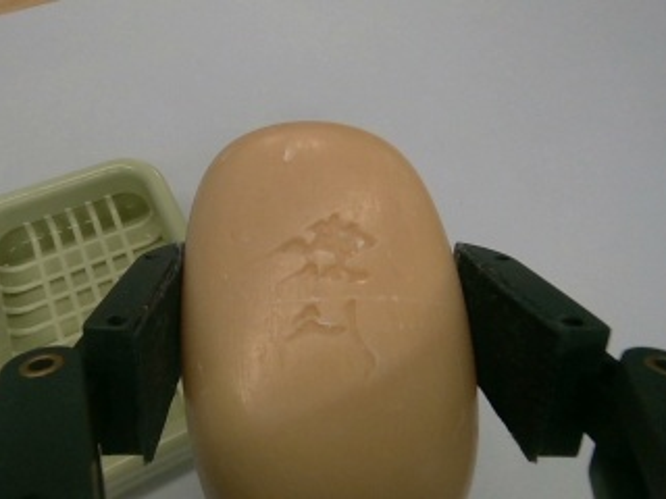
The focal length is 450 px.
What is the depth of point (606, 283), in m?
0.212
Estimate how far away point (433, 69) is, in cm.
28.5
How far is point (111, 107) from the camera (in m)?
0.256
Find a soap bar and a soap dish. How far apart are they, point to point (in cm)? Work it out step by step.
Soap bar: at (329, 369), depth: about 7.1 cm
Soap dish: at (50, 242), depth: about 19.2 cm
Gap across the image: about 10.6 cm
Depth gap = 19.2 - 7.1 = 12.1 cm
Distance = sqrt(gap across the image^2 + depth gap^2) = sqrt(10.6^2 + 12.1^2) = 16.1 cm
